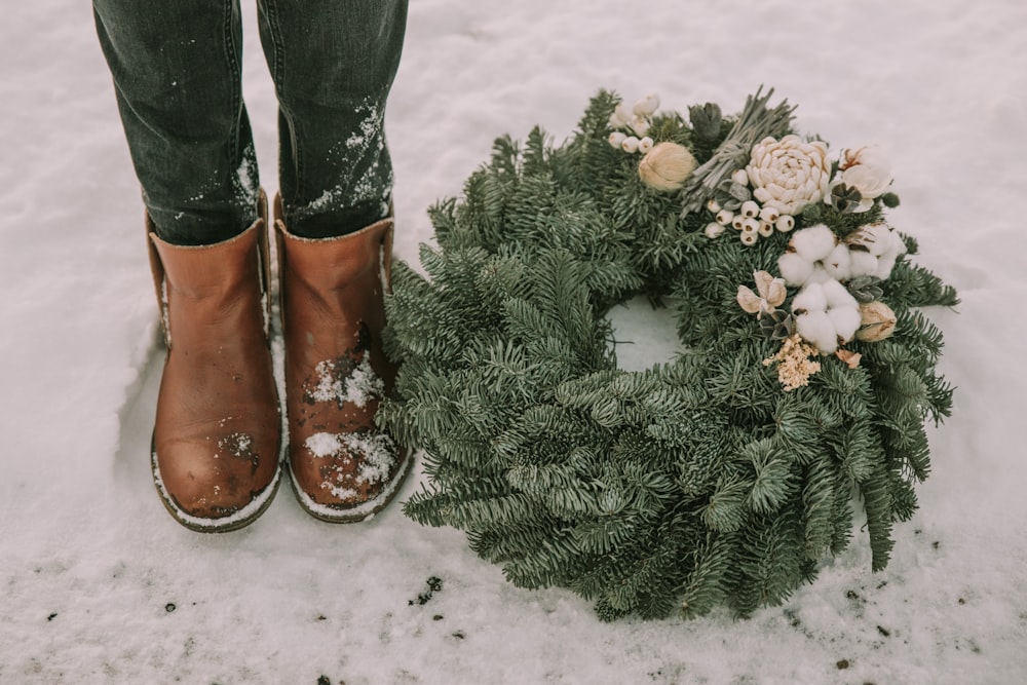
I'd like to know the width of the brown leather boot at 215,383. In centimeters, please. Format: JSON -> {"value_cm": 9.2}
With the gripper opened to 3.7 cm, will the white berry cluster at 748,219 fit between the fingers? Format: JSON -> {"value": false}
More than 10 cm wide: is that true of the dried flower at 789,173? Format: JSON -> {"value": false}
